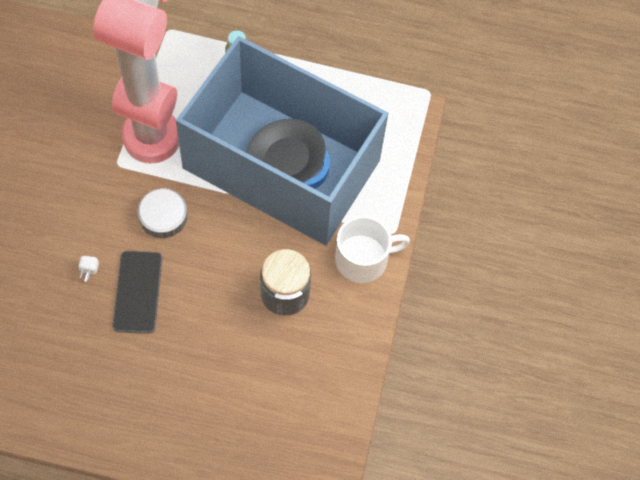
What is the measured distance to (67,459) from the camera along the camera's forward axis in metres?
1.859

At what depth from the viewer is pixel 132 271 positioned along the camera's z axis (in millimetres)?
1993

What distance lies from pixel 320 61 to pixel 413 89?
0.781 metres

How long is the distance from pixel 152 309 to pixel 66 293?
0.152 metres

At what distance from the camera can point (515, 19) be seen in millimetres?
3003

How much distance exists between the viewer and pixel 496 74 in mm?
2928

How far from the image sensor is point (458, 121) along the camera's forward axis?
9.400ft

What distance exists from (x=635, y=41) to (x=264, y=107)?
50.13 inches

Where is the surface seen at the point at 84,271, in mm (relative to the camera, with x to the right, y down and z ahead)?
(-405, 54, 1987)

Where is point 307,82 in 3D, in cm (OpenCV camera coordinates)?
(-2.2, -27.3, 200.5)

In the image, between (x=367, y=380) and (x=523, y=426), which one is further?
(x=523, y=426)

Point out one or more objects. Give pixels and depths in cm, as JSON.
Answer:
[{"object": "plate", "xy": [290, 148], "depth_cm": 207.6}, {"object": "can", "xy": [162, 213], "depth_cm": 201.2}]

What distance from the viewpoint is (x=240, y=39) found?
201.0 centimetres

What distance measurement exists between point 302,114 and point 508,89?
961 mm

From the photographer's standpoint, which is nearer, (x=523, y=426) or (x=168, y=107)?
(x=168, y=107)

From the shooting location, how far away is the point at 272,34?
9.687 ft

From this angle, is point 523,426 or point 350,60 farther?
point 350,60

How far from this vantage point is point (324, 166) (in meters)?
2.073
